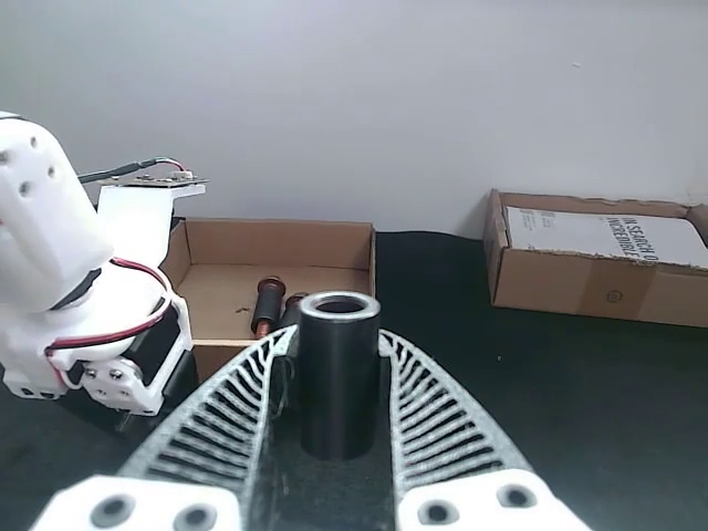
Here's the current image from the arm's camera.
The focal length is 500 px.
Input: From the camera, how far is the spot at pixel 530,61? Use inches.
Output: 15.8 in, roughly.
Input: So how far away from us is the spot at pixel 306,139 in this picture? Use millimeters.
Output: Estimated at 454 mm.
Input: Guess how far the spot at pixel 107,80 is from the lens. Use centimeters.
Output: That's 45.2 cm.
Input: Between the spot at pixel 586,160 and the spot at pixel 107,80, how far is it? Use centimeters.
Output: ~42.7 cm
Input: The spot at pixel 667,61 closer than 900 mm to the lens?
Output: Yes.
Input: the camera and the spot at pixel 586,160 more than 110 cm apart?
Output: No.
